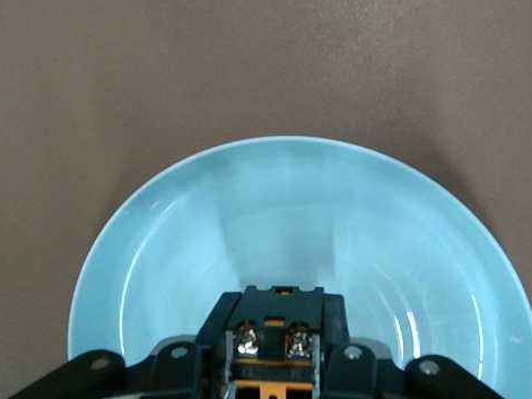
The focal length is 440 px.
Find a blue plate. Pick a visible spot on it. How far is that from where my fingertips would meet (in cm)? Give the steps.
Where the fingertips would meet: at (279, 334), depth ≈ 16.4 cm
Blue plate: at (262, 211), depth ≈ 17.9 cm
Ahead = object depth - fingertip depth = 17.9 - 16.4 = 1.5 cm
Right of the fingertips ≈ -0.8 cm
Down from the fingertips ≈ -4.5 cm
Straight-line distance = sqrt(ahead^2 + right^2 + down^2) = sqrt(1.5^2 + (-0.8)^2 + (-4.5)^2) = 4.8 cm
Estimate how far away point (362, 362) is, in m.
0.114
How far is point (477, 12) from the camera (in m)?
0.166
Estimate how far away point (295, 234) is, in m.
0.180
